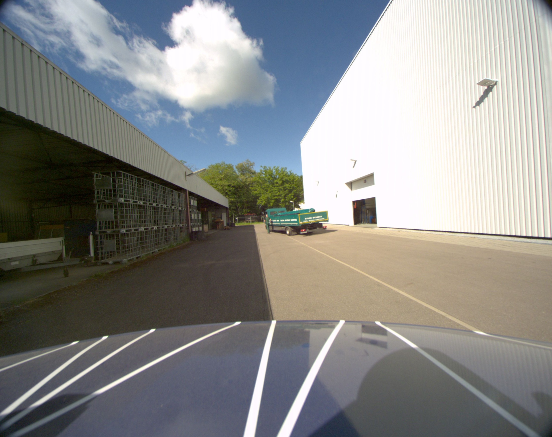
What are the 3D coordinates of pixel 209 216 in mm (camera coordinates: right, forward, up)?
(-10221, 30721, 363)

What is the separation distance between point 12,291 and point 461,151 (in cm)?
1651

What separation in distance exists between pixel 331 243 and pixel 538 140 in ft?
27.2

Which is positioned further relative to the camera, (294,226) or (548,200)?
(294,226)

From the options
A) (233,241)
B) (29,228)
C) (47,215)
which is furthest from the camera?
(47,215)

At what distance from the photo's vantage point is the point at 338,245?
10654 mm

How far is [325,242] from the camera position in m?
12.1

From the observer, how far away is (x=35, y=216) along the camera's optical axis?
691 inches

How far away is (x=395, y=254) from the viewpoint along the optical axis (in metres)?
7.51

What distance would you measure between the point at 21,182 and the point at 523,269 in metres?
23.7

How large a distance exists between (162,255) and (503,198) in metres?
14.7

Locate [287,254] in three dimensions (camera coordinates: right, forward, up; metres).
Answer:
(0.51, 9.03, -1.59)

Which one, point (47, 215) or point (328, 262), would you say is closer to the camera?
point (328, 262)

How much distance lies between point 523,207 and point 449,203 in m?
2.71

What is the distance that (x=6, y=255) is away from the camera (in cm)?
512

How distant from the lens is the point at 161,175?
35.8 ft

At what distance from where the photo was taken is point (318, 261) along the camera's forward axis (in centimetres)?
745

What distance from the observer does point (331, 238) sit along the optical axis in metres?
13.5

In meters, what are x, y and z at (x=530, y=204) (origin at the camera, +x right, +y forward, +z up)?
(8.74, 7.02, 0.49)

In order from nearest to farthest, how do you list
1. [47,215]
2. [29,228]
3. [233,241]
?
[233,241] → [29,228] → [47,215]

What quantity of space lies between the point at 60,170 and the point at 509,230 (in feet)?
71.9

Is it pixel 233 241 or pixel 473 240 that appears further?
pixel 233 241

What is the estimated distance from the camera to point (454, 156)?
952cm
